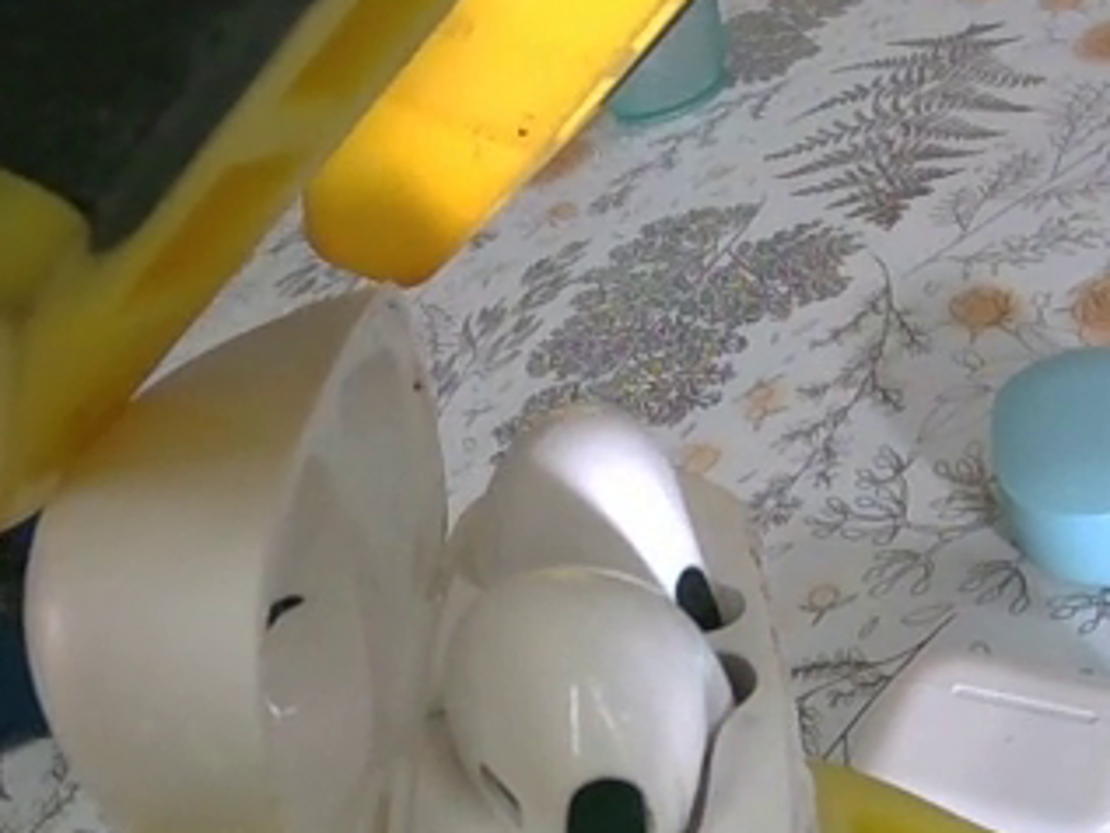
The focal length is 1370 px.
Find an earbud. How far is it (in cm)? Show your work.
Pixel: (590, 698)
Opposite edges: (446, 677), (705, 764)
Size in pixels = √((705 − 446)² + (764 − 677)²) = 273 px
Real size ≈ 1.3 cm
Depth = focal length × real size ÷ size in pixels = 1370 × 1.3 ÷ 273 = 6.5 cm
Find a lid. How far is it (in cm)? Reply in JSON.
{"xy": [239, 554], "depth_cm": 5.7}
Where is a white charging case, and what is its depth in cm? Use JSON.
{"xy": [1087, 768], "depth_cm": 22.8}
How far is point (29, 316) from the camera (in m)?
0.047
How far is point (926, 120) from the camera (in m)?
0.502
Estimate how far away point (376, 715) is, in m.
0.064
